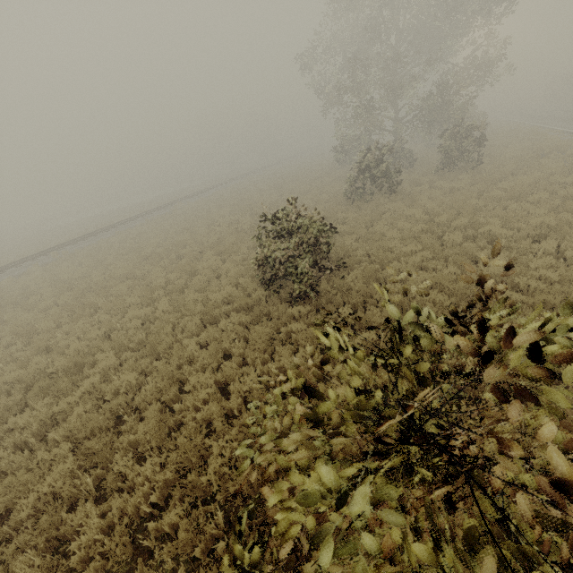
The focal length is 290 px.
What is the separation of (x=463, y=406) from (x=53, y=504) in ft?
21.8

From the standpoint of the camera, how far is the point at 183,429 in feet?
19.3

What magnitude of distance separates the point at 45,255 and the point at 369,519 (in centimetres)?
2978

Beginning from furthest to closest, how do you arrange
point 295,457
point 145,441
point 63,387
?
point 63,387
point 145,441
point 295,457

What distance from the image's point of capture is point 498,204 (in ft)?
40.3

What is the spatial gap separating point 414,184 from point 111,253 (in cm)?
2099

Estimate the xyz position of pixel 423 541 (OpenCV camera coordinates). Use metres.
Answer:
(0.76, 1.42, 1.60)

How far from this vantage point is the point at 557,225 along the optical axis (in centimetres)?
968

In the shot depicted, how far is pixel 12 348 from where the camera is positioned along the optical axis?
1076 centimetres

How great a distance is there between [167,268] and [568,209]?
16.4m

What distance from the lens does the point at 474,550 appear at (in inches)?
58.8

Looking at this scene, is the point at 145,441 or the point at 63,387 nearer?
the point at 145,441

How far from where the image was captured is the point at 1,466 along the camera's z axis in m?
5.80

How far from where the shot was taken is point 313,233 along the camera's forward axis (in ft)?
26.5

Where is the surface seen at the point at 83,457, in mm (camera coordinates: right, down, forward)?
(-3641, 3079, 5145)

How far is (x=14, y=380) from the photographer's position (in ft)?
27.5

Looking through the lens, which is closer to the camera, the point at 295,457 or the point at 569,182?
the point at 295,457

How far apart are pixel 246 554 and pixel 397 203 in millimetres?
15275

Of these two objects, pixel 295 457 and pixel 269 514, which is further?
pixel 269 514

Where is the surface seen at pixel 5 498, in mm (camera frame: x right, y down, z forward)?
(-4764, 3594, 4863)

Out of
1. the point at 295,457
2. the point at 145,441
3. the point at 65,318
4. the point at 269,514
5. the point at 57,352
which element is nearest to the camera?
the point at 295,457

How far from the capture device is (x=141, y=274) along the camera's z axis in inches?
567
